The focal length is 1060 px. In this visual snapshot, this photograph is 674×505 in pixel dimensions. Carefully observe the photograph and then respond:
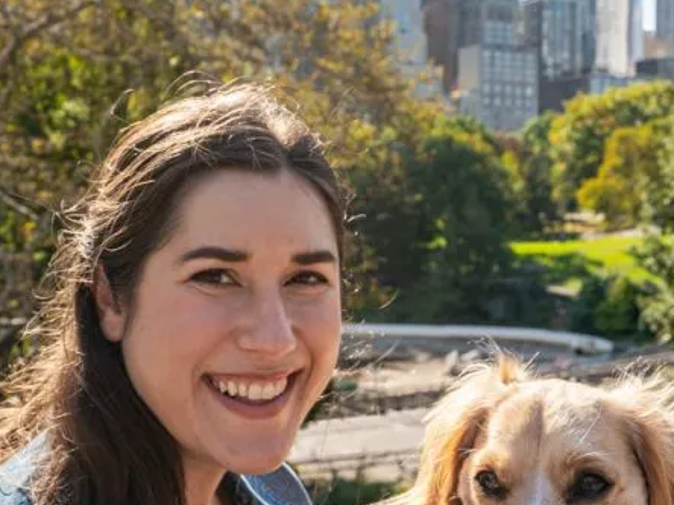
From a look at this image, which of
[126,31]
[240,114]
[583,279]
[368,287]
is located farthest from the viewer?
[583,279]

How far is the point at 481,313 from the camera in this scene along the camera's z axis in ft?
154

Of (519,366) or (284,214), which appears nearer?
(284,214)

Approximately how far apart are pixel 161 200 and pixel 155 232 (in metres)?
0.06

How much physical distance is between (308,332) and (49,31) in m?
12.0

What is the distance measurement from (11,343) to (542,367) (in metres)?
10.8

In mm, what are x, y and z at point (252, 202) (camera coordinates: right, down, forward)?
(-161, -96, 2030)

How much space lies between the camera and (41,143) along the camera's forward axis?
14.1 meters

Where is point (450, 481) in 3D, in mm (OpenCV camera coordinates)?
(334, 677, 3120)

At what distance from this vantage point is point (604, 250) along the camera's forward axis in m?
70.2

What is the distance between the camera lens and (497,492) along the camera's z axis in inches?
117

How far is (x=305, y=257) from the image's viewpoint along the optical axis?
2.09 m

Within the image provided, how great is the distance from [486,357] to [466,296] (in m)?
41.2

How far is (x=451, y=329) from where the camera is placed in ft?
119

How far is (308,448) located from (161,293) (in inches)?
390

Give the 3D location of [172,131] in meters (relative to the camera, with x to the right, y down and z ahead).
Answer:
(-0.33, -0.24, 2.11)

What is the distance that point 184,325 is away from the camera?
77.9 inches

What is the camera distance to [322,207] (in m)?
2.21

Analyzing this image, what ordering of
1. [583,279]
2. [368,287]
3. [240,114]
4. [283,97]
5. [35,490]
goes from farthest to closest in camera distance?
[583,279], [368,287], [283,97], [240,114], [35,490]

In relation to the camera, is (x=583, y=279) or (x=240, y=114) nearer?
(x=240, y=114)

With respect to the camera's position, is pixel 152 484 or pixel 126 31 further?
pixel 126 31

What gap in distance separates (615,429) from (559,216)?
254ft

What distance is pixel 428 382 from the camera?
9.75 meters
